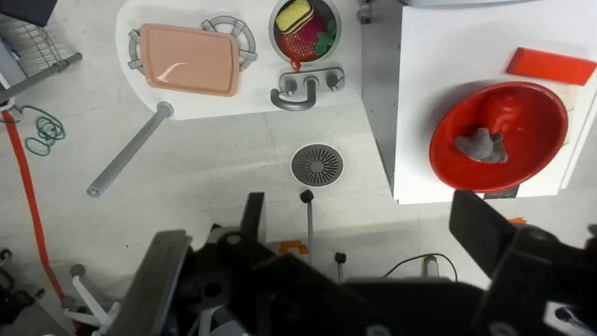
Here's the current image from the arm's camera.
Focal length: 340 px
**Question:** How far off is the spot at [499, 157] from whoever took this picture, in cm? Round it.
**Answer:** Depth: 47 centimetres.

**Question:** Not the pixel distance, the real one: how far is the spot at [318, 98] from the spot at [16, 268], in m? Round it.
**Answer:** Best guess: 2.29 metres.

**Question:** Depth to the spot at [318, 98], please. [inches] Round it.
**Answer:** It's roughly 35 inches from the lens.

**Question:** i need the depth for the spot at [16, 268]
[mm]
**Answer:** I'd say 2094 millimetres.

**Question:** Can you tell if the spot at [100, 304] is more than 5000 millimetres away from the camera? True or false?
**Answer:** False.

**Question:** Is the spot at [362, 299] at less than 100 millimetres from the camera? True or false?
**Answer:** True.

